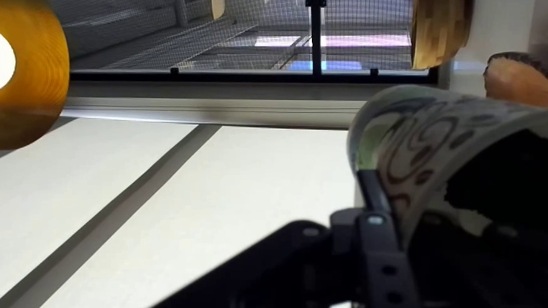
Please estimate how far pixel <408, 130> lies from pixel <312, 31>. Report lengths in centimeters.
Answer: About 187 cm
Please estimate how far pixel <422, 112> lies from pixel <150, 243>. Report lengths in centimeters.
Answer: About 97 cm
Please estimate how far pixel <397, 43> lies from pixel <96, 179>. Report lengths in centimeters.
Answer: About 197 cm
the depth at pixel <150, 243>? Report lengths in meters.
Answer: About 1.05 m
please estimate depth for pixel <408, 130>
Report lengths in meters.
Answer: About 0.16 m
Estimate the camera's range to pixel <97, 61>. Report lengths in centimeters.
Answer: About 240 cm
